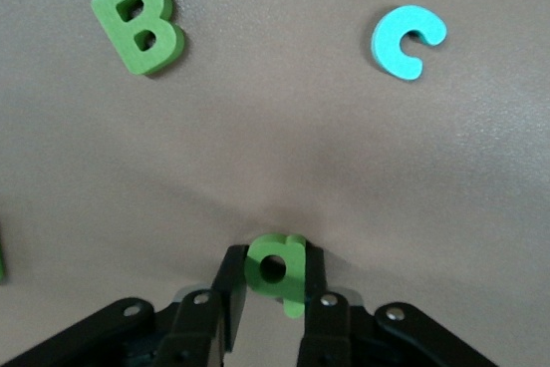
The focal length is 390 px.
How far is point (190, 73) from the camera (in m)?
0.144
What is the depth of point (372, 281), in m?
0.157
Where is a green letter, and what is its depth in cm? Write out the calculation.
Pixel: (133, 9)
Edge pixels: (112, 41), (172, 5)
Size in pixels = √((172 - 112)² + (41 - 5)²) = 70 px
Real size ≈ 2.5 cm
Depth = focal length × real size / size in pixels = 390 × 2.5 / 70 = 13.9 cm
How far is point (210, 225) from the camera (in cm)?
15.4
